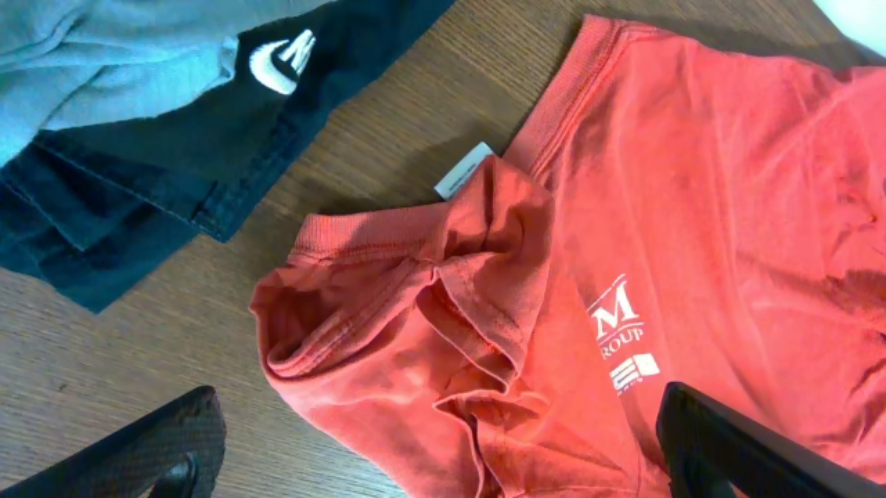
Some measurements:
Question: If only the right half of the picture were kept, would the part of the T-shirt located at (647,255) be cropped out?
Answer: no

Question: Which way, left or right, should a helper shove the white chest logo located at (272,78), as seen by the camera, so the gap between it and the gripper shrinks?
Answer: right

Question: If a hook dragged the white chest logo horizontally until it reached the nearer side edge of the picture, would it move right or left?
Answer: left

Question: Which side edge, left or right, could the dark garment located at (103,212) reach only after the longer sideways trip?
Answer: right

